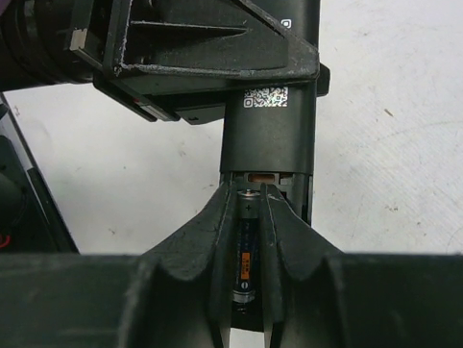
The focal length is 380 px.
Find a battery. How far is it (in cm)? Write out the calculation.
Location: (248, 243)
Edge pixels: (244, 306), (250, 191)
Size in the image = √((250 - 244)² + (306 - 191)²) = 115 px
Physical size ≈ 4.3 cm
Distance from the camera = focal length × physical size / size in the image = 380 × 4.3 / 115 = 14.2 cm
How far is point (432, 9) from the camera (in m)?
0.497
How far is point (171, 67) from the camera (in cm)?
15.2
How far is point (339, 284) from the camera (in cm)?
3.6
